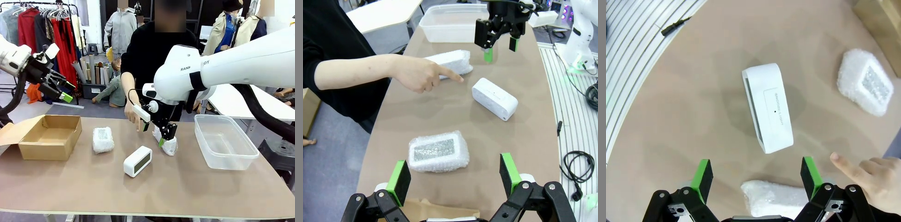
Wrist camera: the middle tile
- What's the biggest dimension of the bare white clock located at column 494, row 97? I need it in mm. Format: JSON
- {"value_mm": 137}
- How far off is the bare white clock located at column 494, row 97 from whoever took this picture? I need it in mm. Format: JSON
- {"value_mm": 446}
